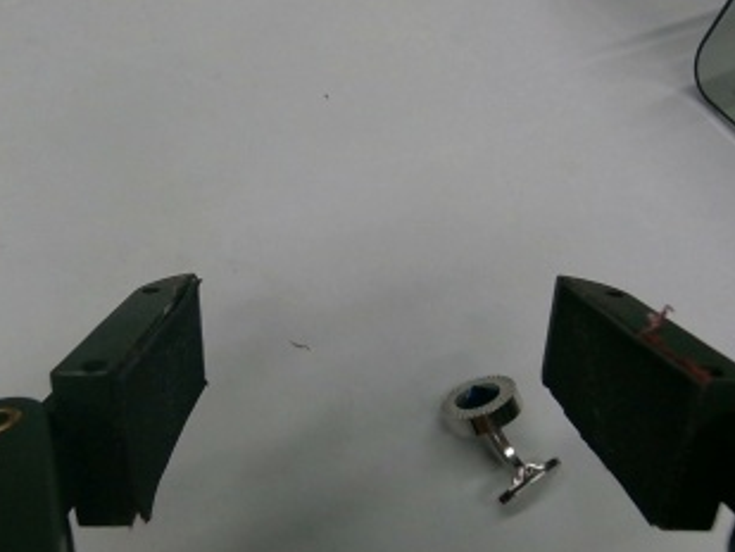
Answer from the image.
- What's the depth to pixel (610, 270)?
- 0.152 meters.
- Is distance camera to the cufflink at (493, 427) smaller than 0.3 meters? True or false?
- True.
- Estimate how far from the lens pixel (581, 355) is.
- 0.089 meters.
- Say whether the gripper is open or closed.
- The gripper is open, with a wide gap between its jaws.
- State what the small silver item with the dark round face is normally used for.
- fastening shirt cuffs
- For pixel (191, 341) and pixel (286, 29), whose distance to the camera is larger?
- Pixel (286, 29).
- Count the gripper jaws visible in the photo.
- two jaws
